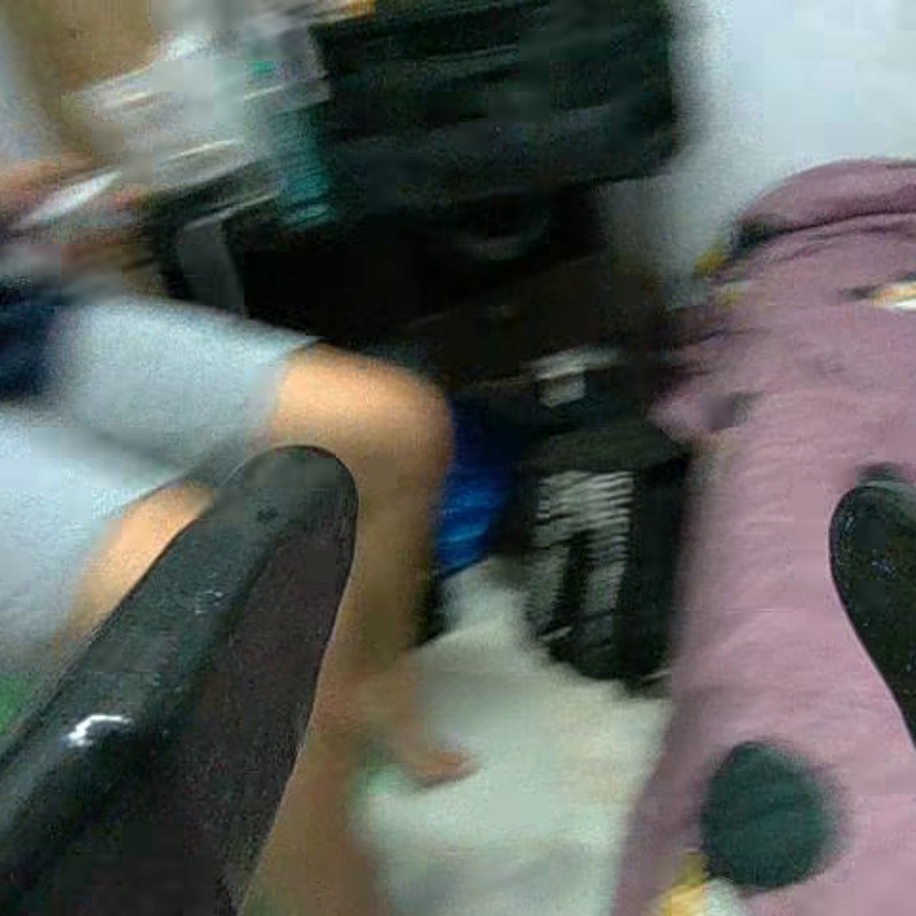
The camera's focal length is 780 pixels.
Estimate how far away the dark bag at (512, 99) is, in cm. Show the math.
Real span ~ 41.7 cm
Edges: (319, 112), (671, 89)
Span in the image = sqrt((671 - 319)**2 + (112 - 89)**2) = 353 px
Depth = focal length * real span / span in the image = 780 * 41.7 / 353 = 92.1 cm
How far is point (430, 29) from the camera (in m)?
0.849
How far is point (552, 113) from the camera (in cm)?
85.5
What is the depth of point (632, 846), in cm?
86.8
